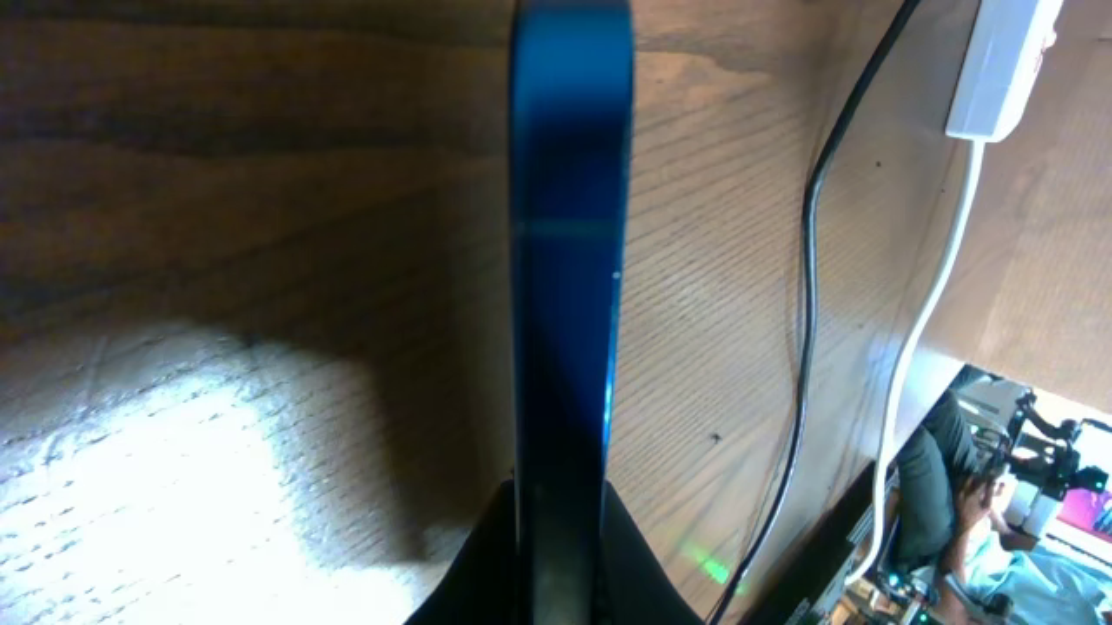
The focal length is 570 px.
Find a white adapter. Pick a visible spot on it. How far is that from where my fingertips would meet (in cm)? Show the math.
Where the fingertips would meet: at (554, 513), depth ≈ 9.5 cm
White adapter: at (1013, 32), depth ≈ 27.9 cm
Ahead = object depth - fingertip depth = 27.9 - 9.5 = 18.4 cm
Right of the fingertips ≈ 22.7 cm
Down from the fingertips ≈ -17.4 cm
Distance = √(ahead² + right² + down²) = √(18.4² + 22.7² + (-17.4)²) = 34.0 cm
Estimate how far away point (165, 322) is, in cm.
8.4
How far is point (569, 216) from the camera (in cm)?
5.0
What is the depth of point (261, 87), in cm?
8.2
